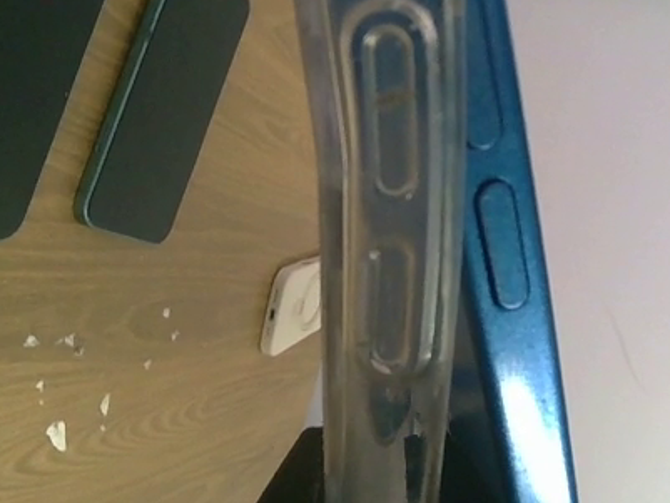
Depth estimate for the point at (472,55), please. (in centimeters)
6.0 centimeters
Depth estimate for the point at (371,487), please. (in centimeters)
6.7 centimeters
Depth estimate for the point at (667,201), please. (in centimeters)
69.0 centimeters
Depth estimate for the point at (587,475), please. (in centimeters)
69.9 centimeters
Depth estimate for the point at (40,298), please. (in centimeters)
29.6 centimeters
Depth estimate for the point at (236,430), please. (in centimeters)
55.0 centimeters
